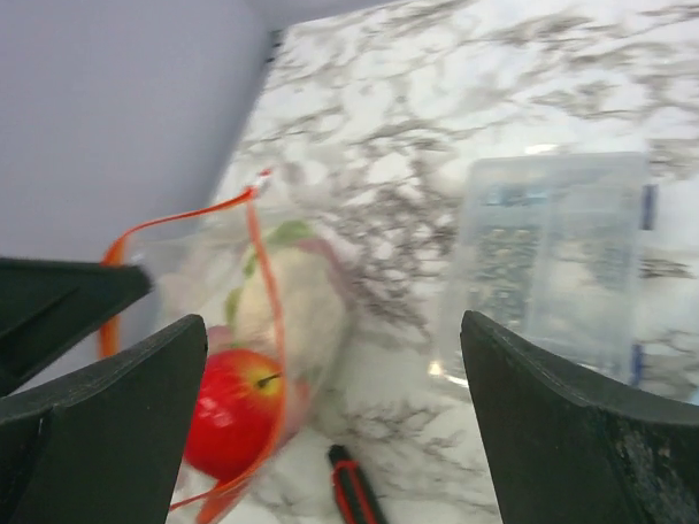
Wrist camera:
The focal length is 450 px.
Check whether the distance from the camera to the spot at <424, 311> exceeds 1 m. No.
the depth at the spot at <436, 32>, in meters? No need to be exact. Number only. 0.54
How long would a straight line from the spot at <424, 311> to the spot at <213, 249> be, in meters? No need to be exact. Number only. 0.31
Say the depth of the spot at <500, 137>. (in meters) No need to be exact. Number only. 0.45
depth from camera for the spot at <554, 495>
(in meters) No need to be exact. Number only. 0.08
Estimate the distance between the camera and the spot at <270, 125>. (in meters) No need to be exact. Number only. 0.64
What's the range from the camera to the spot at <293, 16>, in meters? No need to be exact. Number only. 0.70
